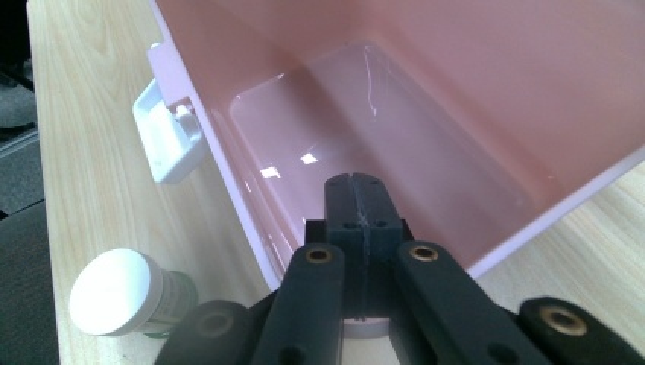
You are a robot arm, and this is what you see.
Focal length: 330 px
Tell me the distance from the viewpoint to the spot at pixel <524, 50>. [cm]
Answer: I'd say 18.2 cm.
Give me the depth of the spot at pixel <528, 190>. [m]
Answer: Somewhere near 0.211 m.
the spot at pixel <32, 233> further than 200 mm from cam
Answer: yes
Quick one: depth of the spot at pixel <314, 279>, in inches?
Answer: I'd say 2.5 in.
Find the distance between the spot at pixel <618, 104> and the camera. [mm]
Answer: 151 mm or so.
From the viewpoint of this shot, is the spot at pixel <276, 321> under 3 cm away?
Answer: no
